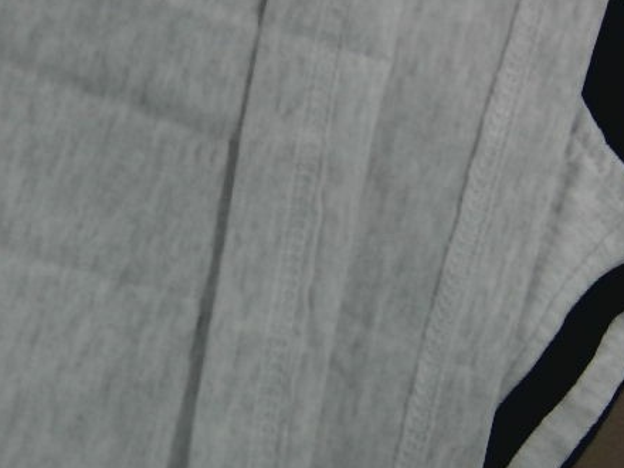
measured depth of the spot at pixel <153, 162>: 15.4cm
the spot at pixel <220, 271> depth (from camera): 15.5cm
camera-to-spot at pixel <307, 233> distance: 16.0cm
the spot at pixel <596, 41> distance from viewpoint: 17.6cm
the spot at pixel <195, 87> z distance from camera: 15.6cm
camera-to-spot at pixel <370, 402> distance: 16.2cm
measured distance the spot at pixel <153, 162> to the spot at pixel <307, 233>: 4.0cm
the spot at pixel <536, 13> → the spot at pixel <220, 271> length: 10.4cm
